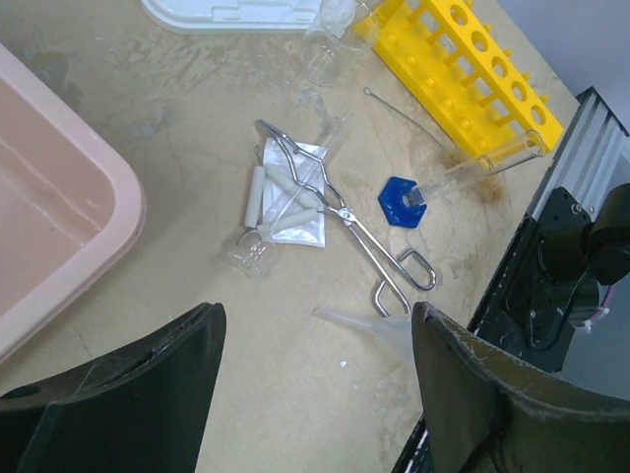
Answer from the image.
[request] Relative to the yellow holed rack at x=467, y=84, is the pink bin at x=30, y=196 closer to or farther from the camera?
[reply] closer
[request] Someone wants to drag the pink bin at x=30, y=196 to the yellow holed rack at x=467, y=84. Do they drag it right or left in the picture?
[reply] right
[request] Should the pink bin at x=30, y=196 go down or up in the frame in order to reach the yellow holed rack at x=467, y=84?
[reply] up
